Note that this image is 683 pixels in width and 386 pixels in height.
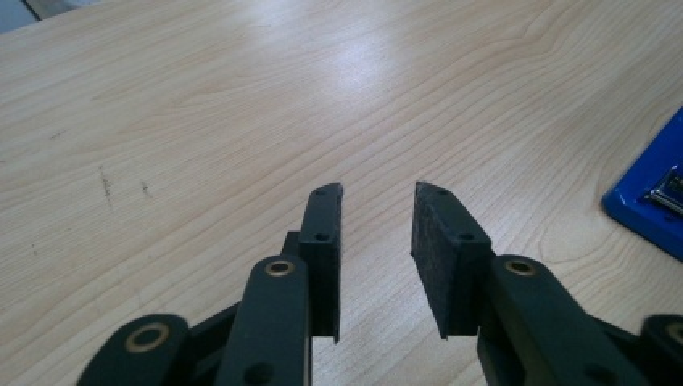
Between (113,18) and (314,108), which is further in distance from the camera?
(113,18)

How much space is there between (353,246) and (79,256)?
0.15m

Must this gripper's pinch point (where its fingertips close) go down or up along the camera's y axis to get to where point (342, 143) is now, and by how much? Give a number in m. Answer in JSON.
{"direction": "up", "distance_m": 0.038}

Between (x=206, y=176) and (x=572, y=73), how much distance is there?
0.25 meters

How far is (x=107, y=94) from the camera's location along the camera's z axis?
0.27 m

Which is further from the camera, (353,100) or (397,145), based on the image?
(353,100)

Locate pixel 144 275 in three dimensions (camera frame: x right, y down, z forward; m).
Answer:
(-0.100, 0.042, 0.175)

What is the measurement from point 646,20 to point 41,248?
0.43m

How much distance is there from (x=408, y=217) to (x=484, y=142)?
0.07 metres

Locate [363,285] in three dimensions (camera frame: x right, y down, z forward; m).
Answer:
(0.010, 0.043, 0.162)

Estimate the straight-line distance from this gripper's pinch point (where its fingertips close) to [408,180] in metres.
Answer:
0.09

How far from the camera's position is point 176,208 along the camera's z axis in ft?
0.65

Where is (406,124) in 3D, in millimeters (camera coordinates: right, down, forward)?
(41, -44, 222)

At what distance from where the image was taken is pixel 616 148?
196mm

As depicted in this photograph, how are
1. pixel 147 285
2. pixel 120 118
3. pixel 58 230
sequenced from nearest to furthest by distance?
pixel 147 285
pixel 58 230
pixel 120 118

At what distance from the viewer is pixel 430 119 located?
223 millimetres

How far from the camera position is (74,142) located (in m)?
0.24

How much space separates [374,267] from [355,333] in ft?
0.10

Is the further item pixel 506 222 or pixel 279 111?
pixel 279 111

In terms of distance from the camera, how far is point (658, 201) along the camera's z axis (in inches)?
6.31

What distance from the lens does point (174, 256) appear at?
0.18 metres

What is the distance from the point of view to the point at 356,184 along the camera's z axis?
0.20m

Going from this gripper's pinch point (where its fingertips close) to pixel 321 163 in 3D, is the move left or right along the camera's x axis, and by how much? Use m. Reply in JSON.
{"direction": "left", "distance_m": 0.022}

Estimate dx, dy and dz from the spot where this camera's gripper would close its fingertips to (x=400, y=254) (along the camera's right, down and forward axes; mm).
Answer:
(19, 23, 56)

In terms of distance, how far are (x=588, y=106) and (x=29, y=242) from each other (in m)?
0.34

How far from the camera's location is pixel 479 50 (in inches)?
10.30

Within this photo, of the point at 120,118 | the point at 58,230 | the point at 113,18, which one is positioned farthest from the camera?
the point at 113,18
